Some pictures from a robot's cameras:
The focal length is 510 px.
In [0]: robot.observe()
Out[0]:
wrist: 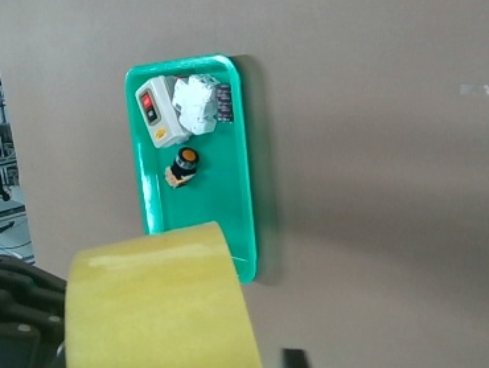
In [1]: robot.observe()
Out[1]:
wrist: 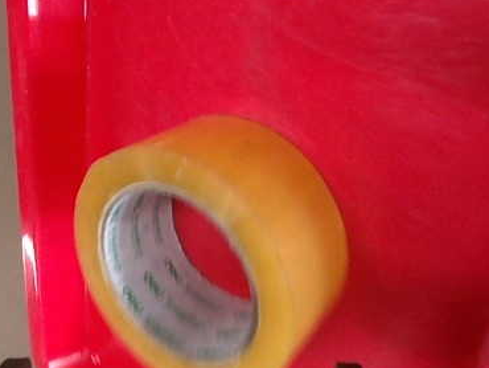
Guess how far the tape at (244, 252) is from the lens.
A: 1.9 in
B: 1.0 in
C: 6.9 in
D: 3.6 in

C

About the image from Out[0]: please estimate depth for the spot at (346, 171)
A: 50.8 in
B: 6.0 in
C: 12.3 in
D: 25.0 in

D

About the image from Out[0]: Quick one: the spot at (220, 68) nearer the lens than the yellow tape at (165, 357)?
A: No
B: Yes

A

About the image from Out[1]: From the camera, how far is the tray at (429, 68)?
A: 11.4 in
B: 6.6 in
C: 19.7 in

B

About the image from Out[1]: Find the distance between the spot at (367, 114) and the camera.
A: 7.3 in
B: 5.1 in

A

